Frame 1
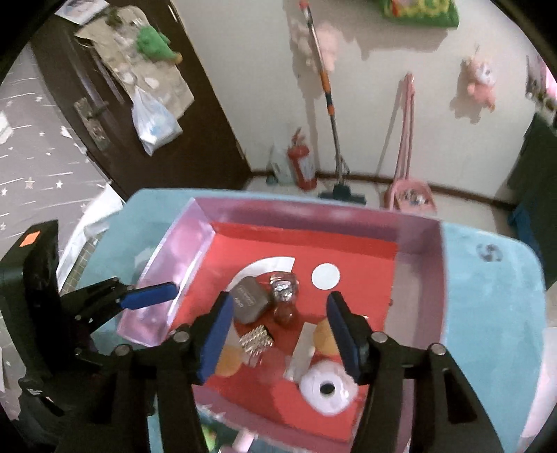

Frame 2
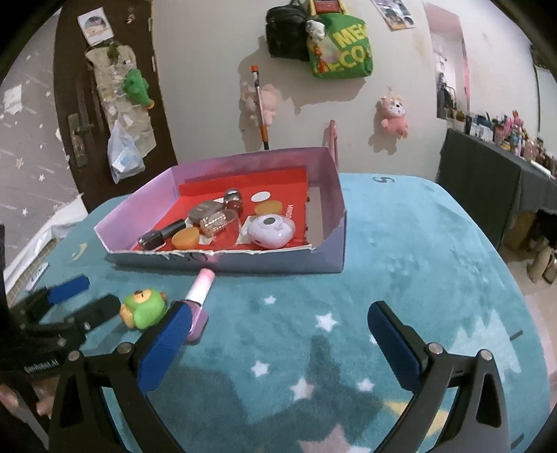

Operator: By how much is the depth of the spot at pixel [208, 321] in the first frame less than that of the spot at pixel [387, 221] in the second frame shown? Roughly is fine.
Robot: 17 cm
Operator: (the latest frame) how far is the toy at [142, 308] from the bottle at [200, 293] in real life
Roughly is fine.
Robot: 6 cm
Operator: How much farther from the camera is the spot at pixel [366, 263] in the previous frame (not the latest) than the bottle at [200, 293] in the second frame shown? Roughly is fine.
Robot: 4 cm
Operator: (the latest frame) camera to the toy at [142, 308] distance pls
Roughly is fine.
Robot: 15 cm
